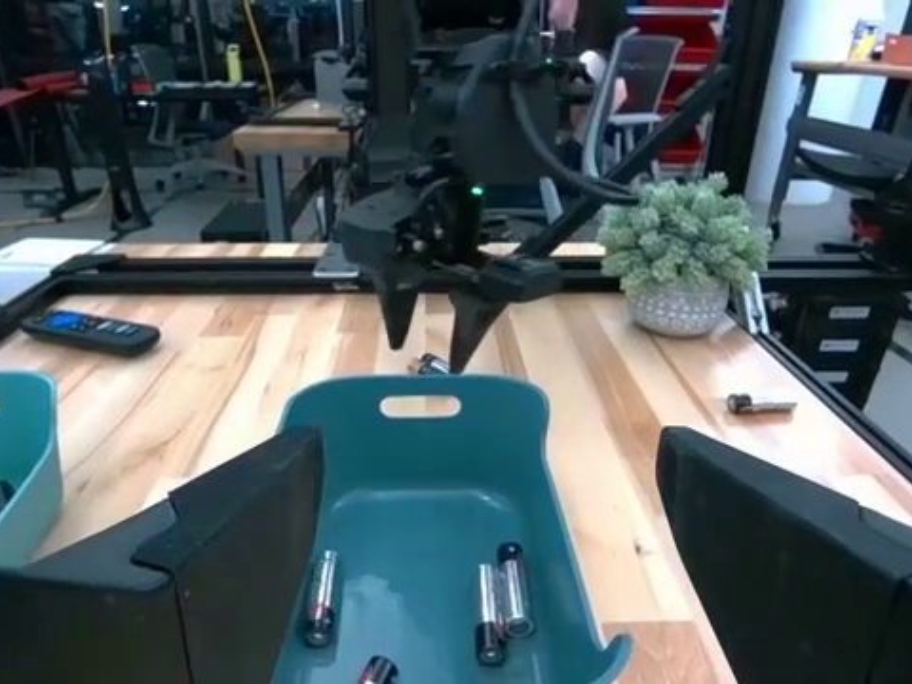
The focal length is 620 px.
Along the line the hand is pointing, how far ahead of the fingertips does the teal bin at [439, 491] lie?
A: 0.11 m
B: 0.06 m
C: 0.23 m
C
Distance of the small cylinder at [322, 589] from the gripper fingertips?
A: 0.42 m
B: 0.13 m
C: 0.23 m
C
From the jaws, how far left or right is the teal bin at [439, 491]? Roughly is fine.
left: 0.01 m
Teleop check: in the wrist view, should I jog up or down to line up with the teal bin at [439, 491], and how far?
A: up: 0.16 m
B: down: 0.16 m
B
